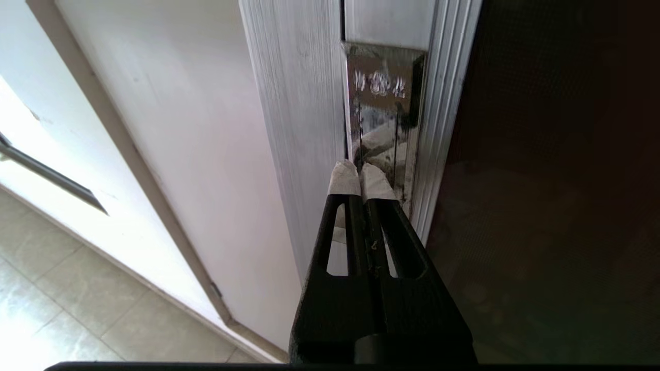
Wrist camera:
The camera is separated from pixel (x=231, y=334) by 138cm.
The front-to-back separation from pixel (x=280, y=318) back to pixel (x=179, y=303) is 55cm.
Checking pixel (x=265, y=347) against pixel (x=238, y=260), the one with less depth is pixel (x=238, y=260).
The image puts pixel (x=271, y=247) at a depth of 69cm.
